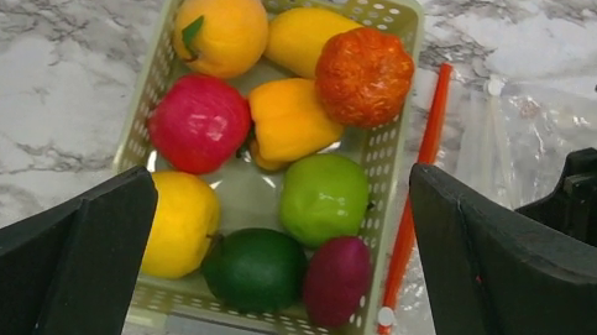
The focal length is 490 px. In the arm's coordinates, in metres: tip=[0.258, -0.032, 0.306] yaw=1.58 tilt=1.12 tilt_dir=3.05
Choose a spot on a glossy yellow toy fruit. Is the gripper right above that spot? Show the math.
Glossy yellow toy fruit: pixel (186, 221)
Spot straight below the gripper: (231, 212)
Error right in the image ≈ -0.036 m
Error up in the image ≈ -0.010 m
Image right, in the arm's axes = (cos(yaw), sin(yaw)) = (cos(1.58), sin(1.58)) = (-0.009, 1.000)
Image up, in the arm's axes = (-sin(yaw), cos(yaw)) = (-1.000, -0.009)
Move = error right × image right + error up × image up = -0.036 × (-0.009, 1.000) + (-0.010) × (-1.000, -0.009) = (0.010, -0.036) m
Goal = tip + move = (0.258, -0.032) + (0.010, -0.036) = (0.268, -0.068) m
Length of the move = √(0.010² + (-0.036)²) = 0.037 m
Lined up (within 0.02 m)? 0.037 ≥ 0.02, so no
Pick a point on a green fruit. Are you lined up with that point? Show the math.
Green fruit: pixel (326, 187)
Spot straight below the gripper: (231, 212)
Error right in the image ≈ 0.069 m
Error up in the image ≈ 0.016 m
Image right, in the arm's axes = (cos(yaw), sin(yaw)) = (cos(1.58), sin(1.58)) = (-0.009, 1.000)
Image up, in the arm's axes = (-sin(yaw), cos(yaw)) = (-1.000, -0.009)
Move = error right × image right + error up × image up = 0.069 × (-0.009, 1.000) + 0.016 × (-1.000, -0.009) = (-0.017, 0.069) m
Goal = tip + move = (0.258, -0.032) + (-0.017, 0.069) = (0.241, 0.037) m
Length of the move = √((-0.017)² + 0.069²) = 0.071 m
Lined up (within 0.02 m)? 0.071 ≥ 0.02, so no
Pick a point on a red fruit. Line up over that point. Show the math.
Red fruit: pixel (199, 125)
Spot straight below the gripper: (231, 212)
Error right in the image ≈ -0.029 m
Error up in the image ≈ 0.061 m
Image right, in the arm's axes = (cos(yaw), sin(yaw)) = (cos(1.58), sin(1.58)) = (-0.009, 1.000)
Image up, in the arm's axes = (-sin(yaw), cos(yaw)) = (-1.000, -0.009)
Move = error right × image right + error up × image up = -0.029 × (-0.009, 1.000) + 0.061 × (-1.000, -0.009) = (-0.061, -0.030) m
Goal = tip + move = (0.258, -0.032) + (-0.061, -0.030) = (0.197, -0.062) m
Length of the move = √((-0.061)² + (-0.030)²) = 0.068 m
Lined up to begin with (within 0.02 m)? 0.068 ≥ 0.02, so no
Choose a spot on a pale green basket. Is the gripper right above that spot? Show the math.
Pale green basket: pixel (169, 305)
Spot straight below the gripper: (231, 212)
Error right in the image ≈ -0.046 m
Error up in the image ≈ -0.069 m
Image right, in the arm's axes = (cos(yaw), sin(yaw)) = (cos(1.58), sin(1.58)) = (-0.009, 1.000)
Image up, in the arm's axes = (-sin(yaw), cos(yaw)) = (-1.000, -0.009)
Move = error right × image right + error up × image up = -0.046 × (-0.009, 1.000) + (-0.069) × (-1.000, -0.009) = (0.069, -0.045) m
Goal = tip + move = (0.258, -0.032) + (0.069, -0.045) = (0.327, -0.077) m
Length of the move = √(0.069² + (-0.045)²) = 0.082 m
Lined up (within 0.02 m)? 0.082 ≥ 0.02, so no
